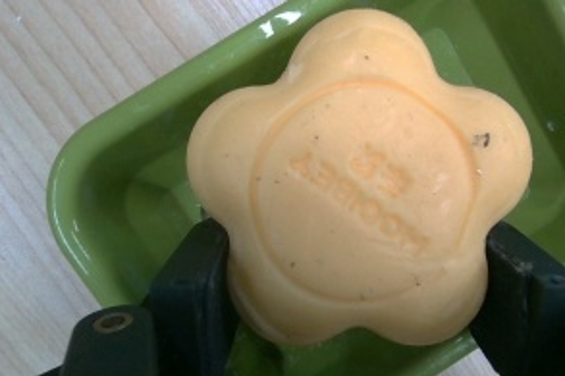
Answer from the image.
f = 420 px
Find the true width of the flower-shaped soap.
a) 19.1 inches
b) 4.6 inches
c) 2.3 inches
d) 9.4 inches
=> c)
